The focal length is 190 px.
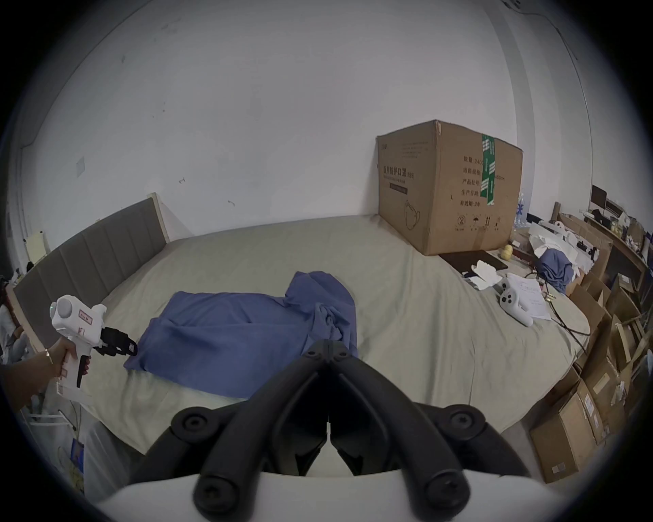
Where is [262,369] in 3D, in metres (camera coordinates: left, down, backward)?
(0.117, 0.199, -0.308)

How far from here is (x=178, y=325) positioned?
15.91 inches

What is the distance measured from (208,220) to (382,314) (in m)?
1.210

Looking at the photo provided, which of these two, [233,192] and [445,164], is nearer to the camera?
[445,164]

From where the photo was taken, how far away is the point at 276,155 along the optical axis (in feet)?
3.251

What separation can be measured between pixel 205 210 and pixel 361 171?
102.2 centimetres

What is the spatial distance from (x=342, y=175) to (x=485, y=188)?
782mm

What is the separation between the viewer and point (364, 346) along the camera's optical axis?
0.356 m

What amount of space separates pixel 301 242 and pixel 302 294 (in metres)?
0.400

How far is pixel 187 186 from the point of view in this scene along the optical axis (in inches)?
39.00

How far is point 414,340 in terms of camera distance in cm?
35.4

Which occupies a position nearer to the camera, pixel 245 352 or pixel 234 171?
pixel 245 352

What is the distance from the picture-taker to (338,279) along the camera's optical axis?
1.886 ft

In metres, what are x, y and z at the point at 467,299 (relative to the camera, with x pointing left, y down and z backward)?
(-0.386, 0.105, -0.434)

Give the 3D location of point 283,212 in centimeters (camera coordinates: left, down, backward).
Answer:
(26.7, -30.0, -115.5)

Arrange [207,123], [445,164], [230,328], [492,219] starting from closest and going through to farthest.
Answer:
[230,328] < [445,164] < [492,219] < [207,123]

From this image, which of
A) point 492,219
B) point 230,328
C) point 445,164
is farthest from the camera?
point 492,219

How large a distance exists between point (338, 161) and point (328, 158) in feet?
0.215

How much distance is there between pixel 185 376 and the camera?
0.284m

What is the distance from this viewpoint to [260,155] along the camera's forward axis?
98.0 centimetres

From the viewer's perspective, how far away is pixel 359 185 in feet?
3.683

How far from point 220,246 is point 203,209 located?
16.92 inches

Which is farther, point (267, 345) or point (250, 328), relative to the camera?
point (250, 328)
